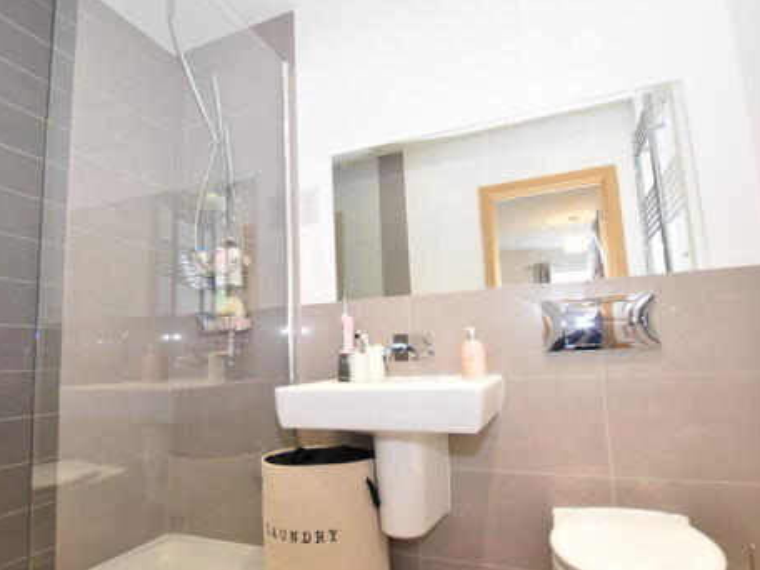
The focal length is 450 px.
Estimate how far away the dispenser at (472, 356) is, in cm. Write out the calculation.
Edges: (471, 326), (474, 378)
True span: about 16.7 cm
Apparent span = sqrt((474 - 471)^2 + (378 - 326)^2) = 52 px
Distance = focal length * true span / apparent span = 450 * 16.7 / 52 = 144.5 cm
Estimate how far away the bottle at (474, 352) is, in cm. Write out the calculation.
Edges: (472, 326), (474, 378)
True span: about 16.5 cm
Apparent span = sqrt((474 - 472)^2 + (378 - 326)^2) = 52 px
Distance = focal length * true span / apparent span = 450 * 16.5 / 52 = 142.8 cm
